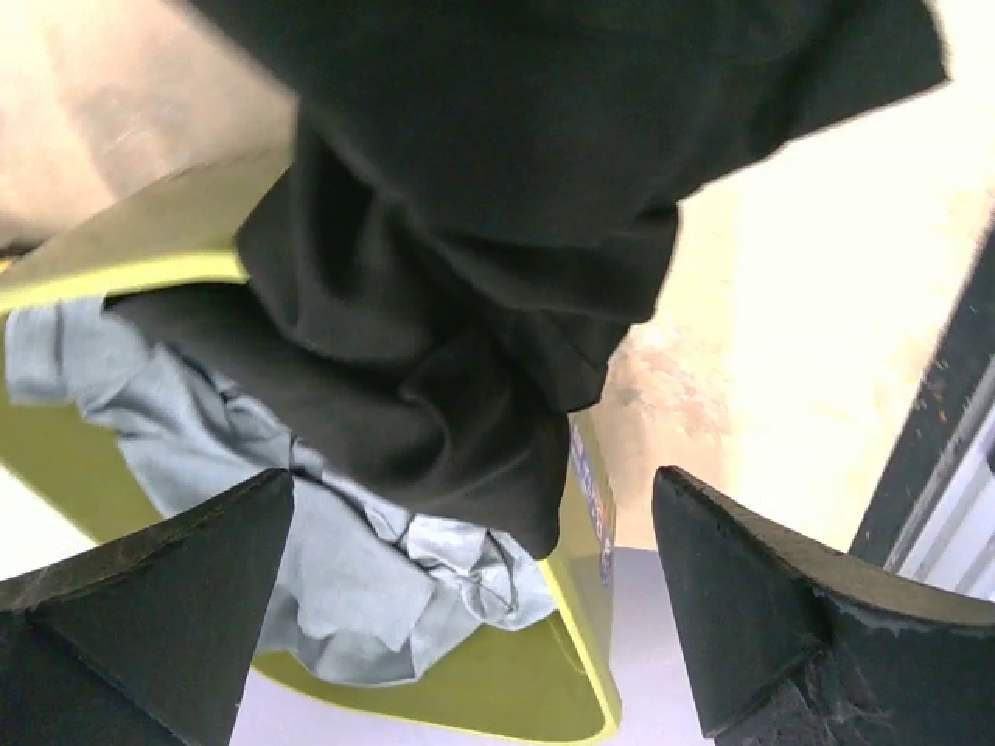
Prompt: What's the remaining forward stroke to the bin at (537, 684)?
Response: 46 mm

Prompt: Operator question: is the bin on the right of the gripper?
Response: yes

